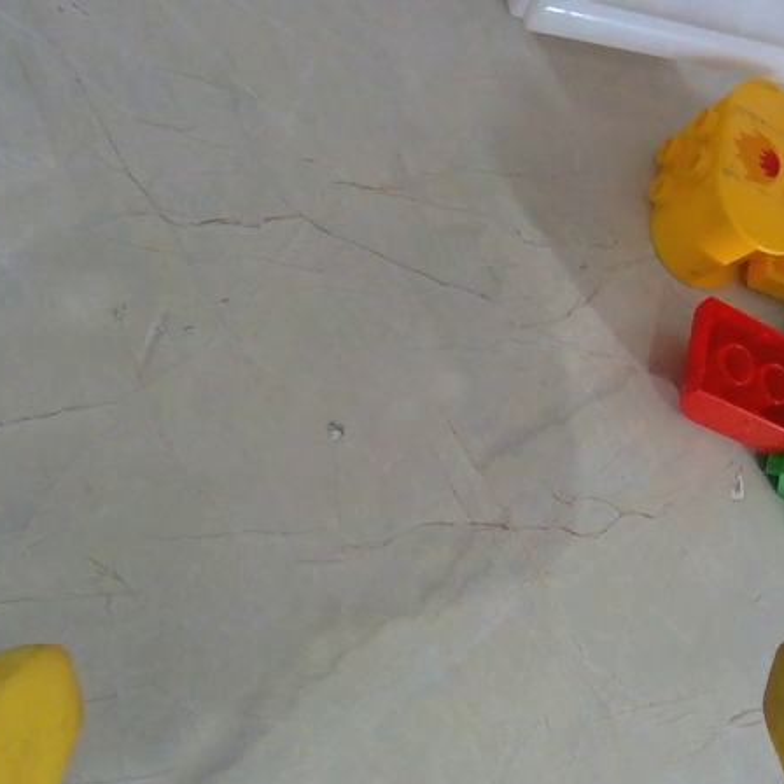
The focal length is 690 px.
Question: Suppose the right side of the image were blacked out. Would the red brick at pixel (x=749, y=373) be hidden?
[1] no
[2] yes
Answer: [2] yes

Question: Is the claim 'the red brick at pixel (x=749, y=373) is not on the left side of the photo' correct?
[1] no
[2] yes
Answer: [2] yes

